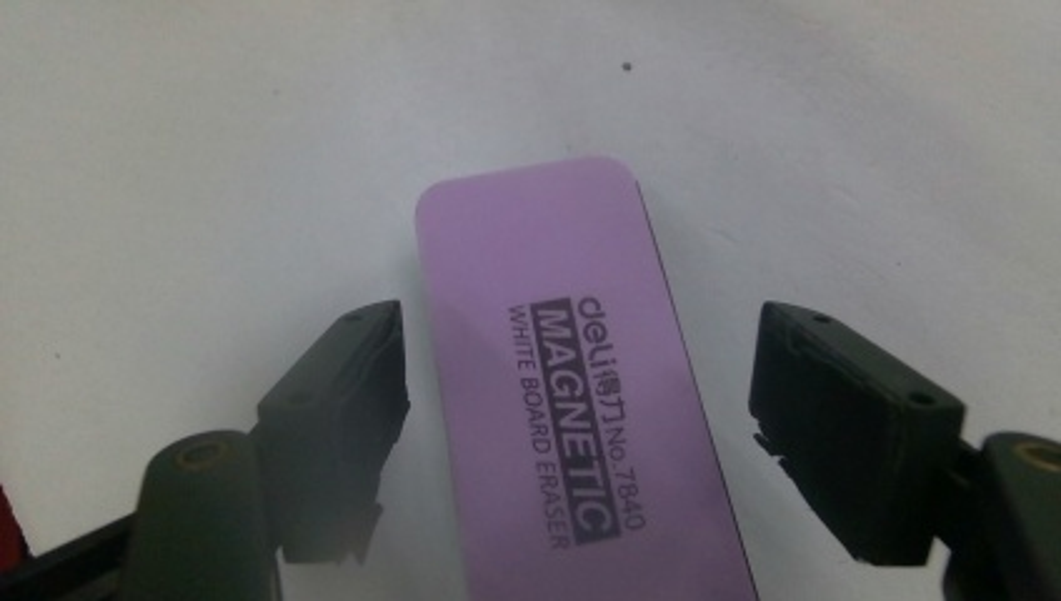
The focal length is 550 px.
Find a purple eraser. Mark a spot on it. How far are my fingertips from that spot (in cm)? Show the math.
Where the fingertips would meet: at (572, 331), depth ~ 11.2 cm
Purple eraser: at (594, 509), depth ~ 8.5 cm
Forward = object depth - fingertip depth = 8.5 - 11.2 = -2.7 cm
Right of the fingertips ~ 0.1 cm
Down from the fingertips ~ 2.6 cm
Straight-line distance = sqrt(forward**2 + right**2 + down**2) = sqrt((-2.7)**2 + 0.1**2 + 2.6**2) = 3.7 cm
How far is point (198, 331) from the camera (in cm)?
14.2
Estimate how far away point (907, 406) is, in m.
0.065
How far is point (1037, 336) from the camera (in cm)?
14.5
